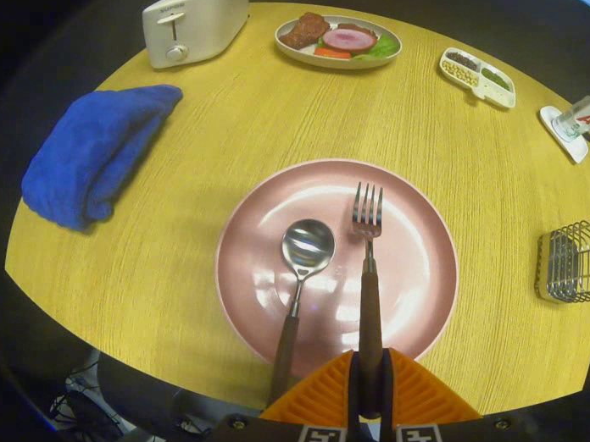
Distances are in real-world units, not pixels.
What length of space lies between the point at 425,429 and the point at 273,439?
0.044m

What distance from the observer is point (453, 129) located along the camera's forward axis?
333 mm

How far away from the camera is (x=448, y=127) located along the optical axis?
333 mm

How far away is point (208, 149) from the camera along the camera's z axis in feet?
1.017

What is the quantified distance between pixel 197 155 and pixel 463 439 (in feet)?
1.137

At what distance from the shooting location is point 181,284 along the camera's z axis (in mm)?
265

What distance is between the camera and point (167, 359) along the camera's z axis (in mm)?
231

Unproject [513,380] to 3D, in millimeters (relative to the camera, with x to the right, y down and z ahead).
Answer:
(261, 236, 213)

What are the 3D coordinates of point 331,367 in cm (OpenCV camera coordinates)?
(1.2, 7.6, 10.9)

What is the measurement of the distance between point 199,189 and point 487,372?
1.355 feet

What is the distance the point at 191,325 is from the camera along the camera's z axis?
0.251 metres

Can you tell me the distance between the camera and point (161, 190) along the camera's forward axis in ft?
0.966

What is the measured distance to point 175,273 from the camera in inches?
10.57

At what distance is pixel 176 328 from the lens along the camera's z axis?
0.249m

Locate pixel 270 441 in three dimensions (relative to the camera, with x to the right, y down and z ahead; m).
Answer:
(-0.013, 0.069, 0.054)

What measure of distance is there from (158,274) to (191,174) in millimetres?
127
